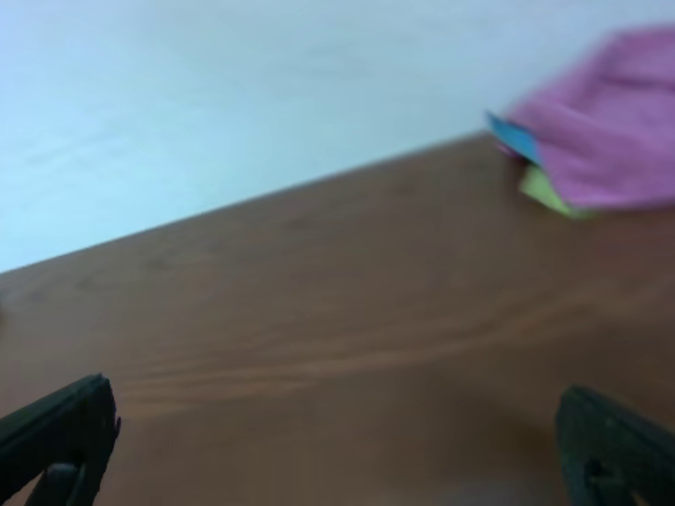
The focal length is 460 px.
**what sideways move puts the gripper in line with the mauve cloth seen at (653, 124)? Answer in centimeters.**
right 26.2 cm

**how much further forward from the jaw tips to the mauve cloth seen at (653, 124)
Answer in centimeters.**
31.2 cm

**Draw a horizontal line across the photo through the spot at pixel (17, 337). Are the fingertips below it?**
yes

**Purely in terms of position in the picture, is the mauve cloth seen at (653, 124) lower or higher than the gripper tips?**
higher

